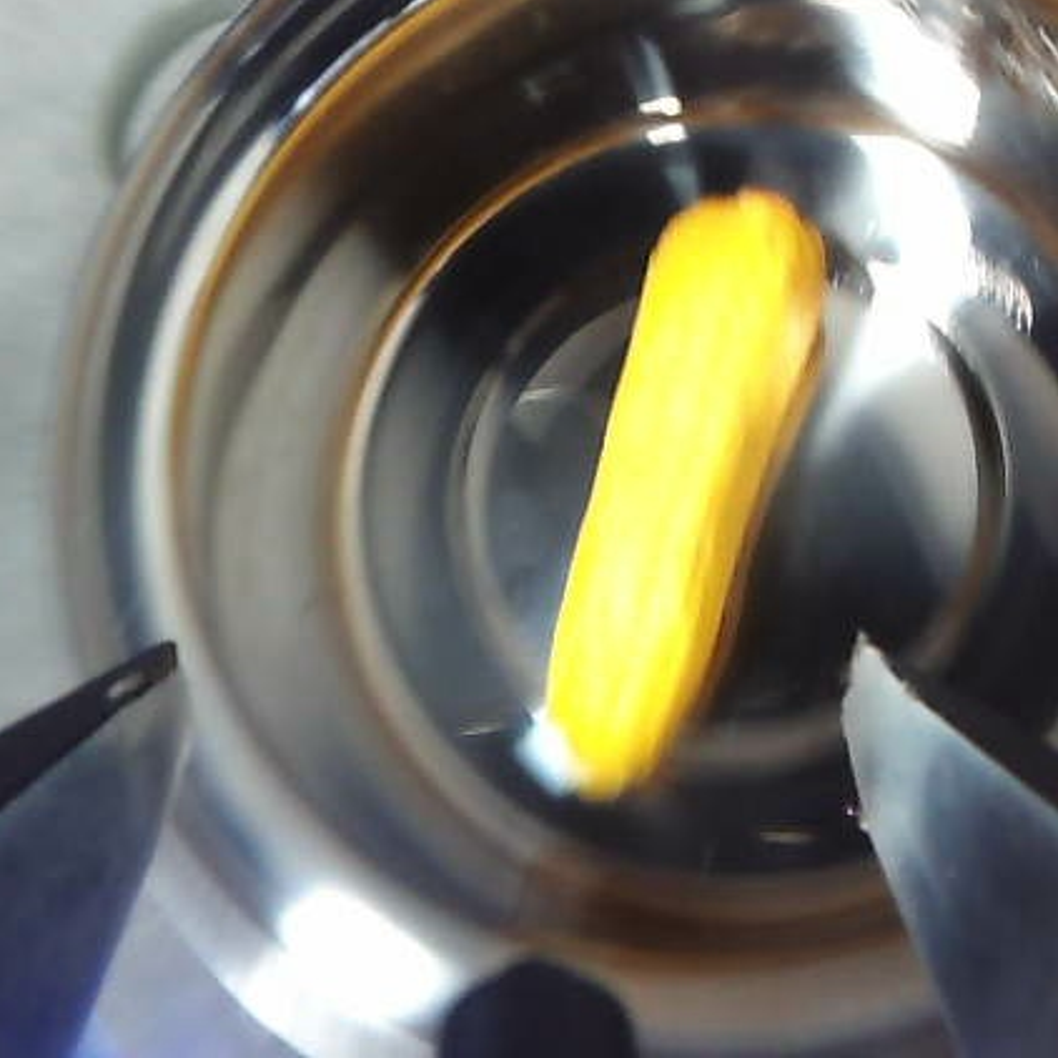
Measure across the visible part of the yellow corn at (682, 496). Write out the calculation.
True size ≈ 3.8 cm
Endpoints: (595, 474), (763, 517)
Apparent size = √((763 - 595)² + (517 - 474)²) = 173 px
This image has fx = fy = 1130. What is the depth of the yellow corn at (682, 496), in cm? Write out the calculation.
Depth = focal length · true size / apparent size = 1130 · 3.8 / 173 = 24.8 cm
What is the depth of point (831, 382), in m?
0.29
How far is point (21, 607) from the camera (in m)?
0.38
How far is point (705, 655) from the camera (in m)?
0.23
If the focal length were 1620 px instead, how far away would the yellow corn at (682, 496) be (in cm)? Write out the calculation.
Depth = focal length · true size / apparent size = 1620 · 3.8 / 173 = 35.6 cm
